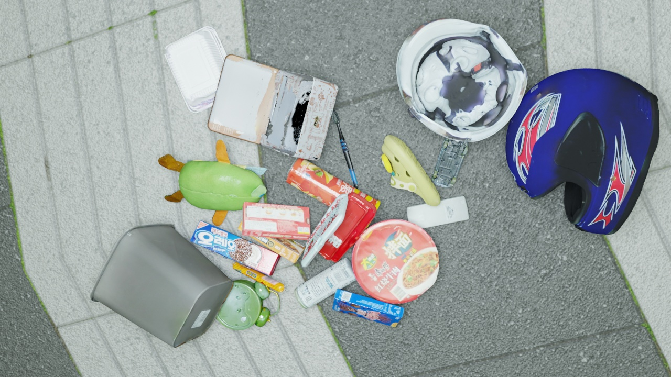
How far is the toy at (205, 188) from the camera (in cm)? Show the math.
Edges: (167, 168), (265, 168)
Actual size across the line of sight ~ 22.8 cm
Apparent size = 265 - 167 = 98 px
Focal length ~ 480 px
Depth = focal length * actual size / apparent size = 480 * 22.8 / 98 = 111.7 cm
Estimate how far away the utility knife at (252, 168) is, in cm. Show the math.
Edges: (189, 161), (266, 170)
Actual size across the line of sight ~ 18.6 cm
Apparent size = sqrt((266 - 189)**2 + (170 - 161)**2) = 78 px
Depth = focal length * actual size / apparent size = 480 * 18.6 / 78 = 114.5 cm
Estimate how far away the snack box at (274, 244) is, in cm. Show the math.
Edges: (242, 221), (300, 256)
Actual size across the line of sight ~ 15.7 cm
Apparent size = sqrt((300 - 242)**2 + (256 - 221)**2) = 68 px
Depth = focal length * actual size / apparent size = 480 * 15.7 / 68 = 110.8 cm
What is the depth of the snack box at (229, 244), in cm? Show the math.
Edges: (194, 230), (276, 266)
Actual size across the line of sight ~ 21.0 cm
Apparent size = sqrt((276 - 194)**2 + (266 - 230)**2) = 90 px
Depth = focal length * actual size / apparent size = 480 * 21.0 / 90 = 112.0 cm
